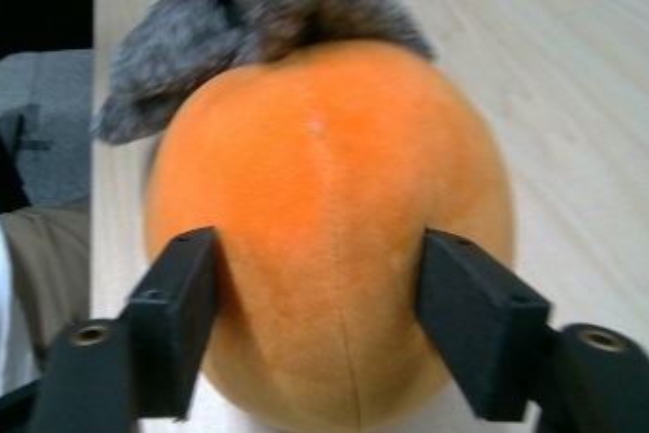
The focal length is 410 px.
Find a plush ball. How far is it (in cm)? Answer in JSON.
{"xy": [329, 154], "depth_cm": 9.1}
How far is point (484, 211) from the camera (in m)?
0.100
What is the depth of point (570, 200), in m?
0.198
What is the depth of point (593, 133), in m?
0.220
